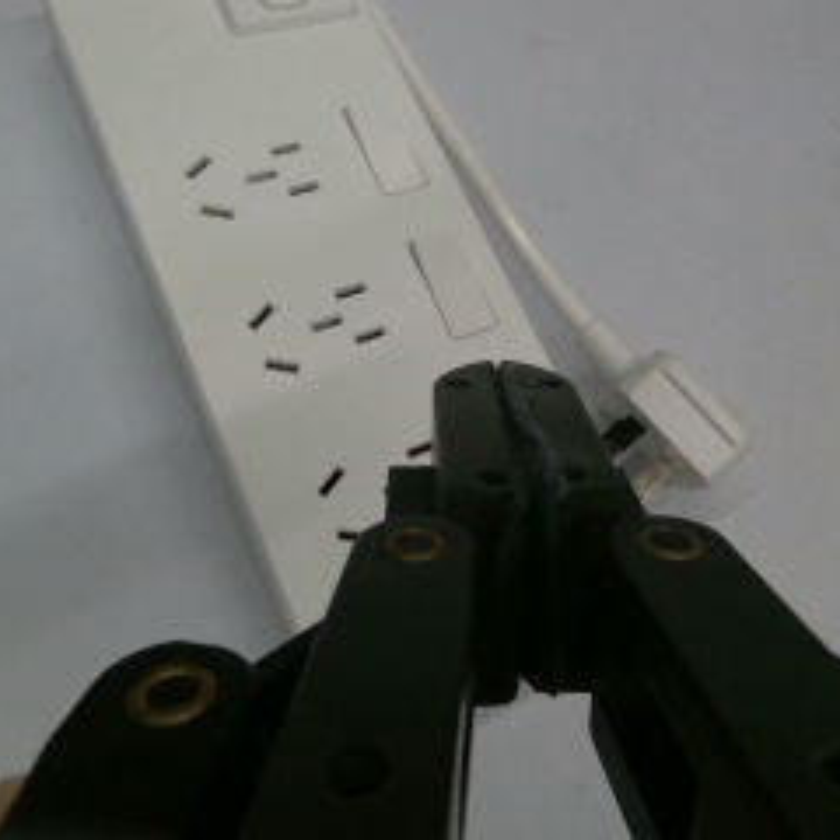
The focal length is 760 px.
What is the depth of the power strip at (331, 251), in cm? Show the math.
Real size: about 8.3 cm
Edges: (169, 316), (465, 198)
Apparent size = sqrt((465 - 169)^2 + (316 - 198)^2) = 319 px
Distance = focal length * real size / apparent size = 760 * 8.3 / 319 = 19.8 cm
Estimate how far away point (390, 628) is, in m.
0.065
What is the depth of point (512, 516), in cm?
8.5
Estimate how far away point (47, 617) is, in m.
0.174
